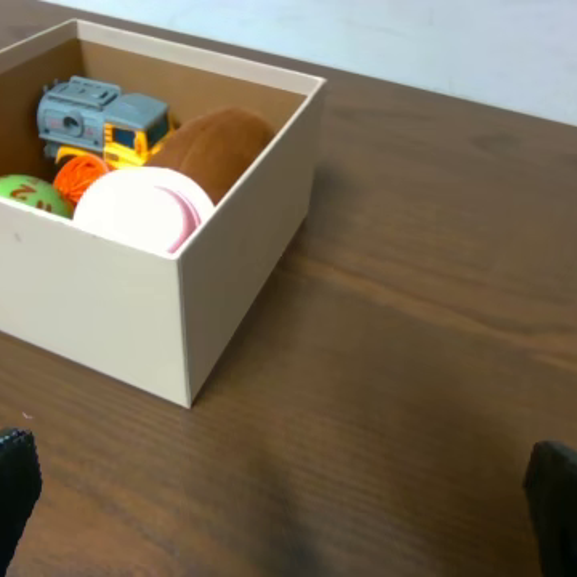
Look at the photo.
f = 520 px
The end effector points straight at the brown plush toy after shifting 3.2 cm left and 2.5 cm up.
